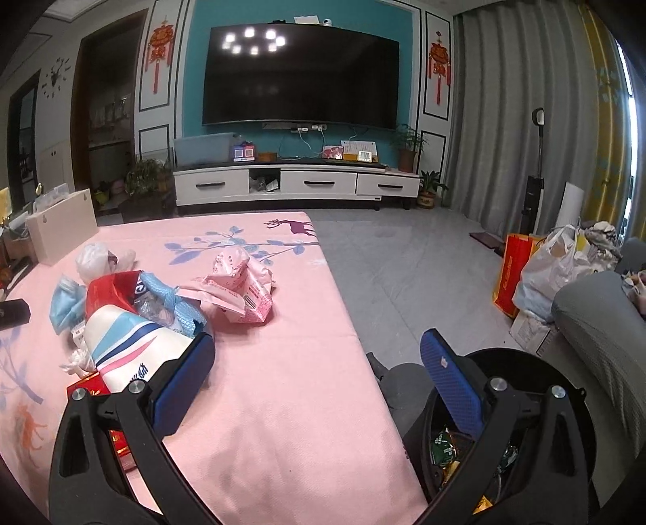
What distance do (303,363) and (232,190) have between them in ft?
5.804

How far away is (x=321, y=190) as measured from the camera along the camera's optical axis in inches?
73.94

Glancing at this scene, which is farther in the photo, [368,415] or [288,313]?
[288,313]

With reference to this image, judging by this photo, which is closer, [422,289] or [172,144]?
[422,289]

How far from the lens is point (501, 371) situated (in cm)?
20.8

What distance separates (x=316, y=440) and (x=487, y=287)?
50.53 inches

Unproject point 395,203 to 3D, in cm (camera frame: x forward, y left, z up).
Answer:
(215.9, -69.2, 53.5)

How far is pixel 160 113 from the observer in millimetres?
1528

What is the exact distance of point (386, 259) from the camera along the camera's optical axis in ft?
4.248

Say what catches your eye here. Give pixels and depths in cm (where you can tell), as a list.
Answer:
- grey sofa [601, 334]
- TV cabinet [295, 185]: 182.3 cm
- striped cup [129, 343]: 13.6 cm
- black bin [525, 436]

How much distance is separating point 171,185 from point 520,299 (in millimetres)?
2280

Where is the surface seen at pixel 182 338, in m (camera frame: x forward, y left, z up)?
(0.162, 0.104, -0.058)

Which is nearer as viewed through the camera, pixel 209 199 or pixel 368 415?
pixel 368 415

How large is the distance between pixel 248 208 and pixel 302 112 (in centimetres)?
91.8

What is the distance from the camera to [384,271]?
3.869 feet

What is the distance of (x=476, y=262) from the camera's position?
4.329ft

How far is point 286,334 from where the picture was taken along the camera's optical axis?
23.9 cm

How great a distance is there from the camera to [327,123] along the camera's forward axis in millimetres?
1874
